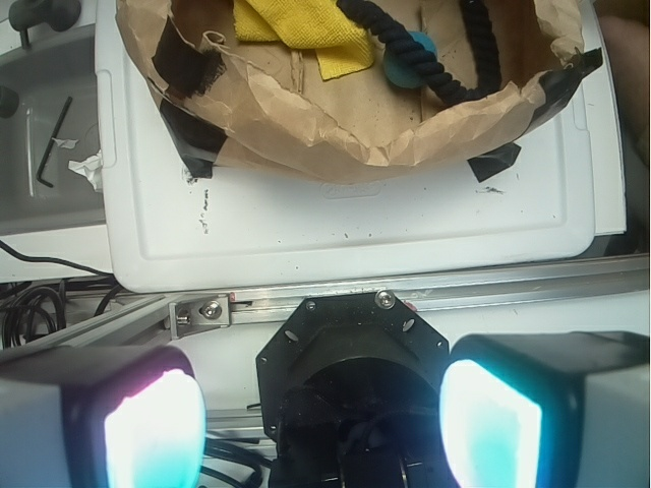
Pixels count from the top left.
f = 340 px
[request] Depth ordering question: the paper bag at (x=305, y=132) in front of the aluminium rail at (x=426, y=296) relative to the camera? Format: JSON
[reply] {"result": true}
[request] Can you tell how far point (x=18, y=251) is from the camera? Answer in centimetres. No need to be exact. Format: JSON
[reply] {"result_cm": 33}
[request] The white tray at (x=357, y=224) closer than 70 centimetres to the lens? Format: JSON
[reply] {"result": true}
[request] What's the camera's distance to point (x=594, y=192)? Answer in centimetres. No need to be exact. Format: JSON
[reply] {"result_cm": 27}
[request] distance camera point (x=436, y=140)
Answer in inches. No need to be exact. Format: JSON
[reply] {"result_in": 6}
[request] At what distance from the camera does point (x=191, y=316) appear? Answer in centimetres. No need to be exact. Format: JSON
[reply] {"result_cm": 28}
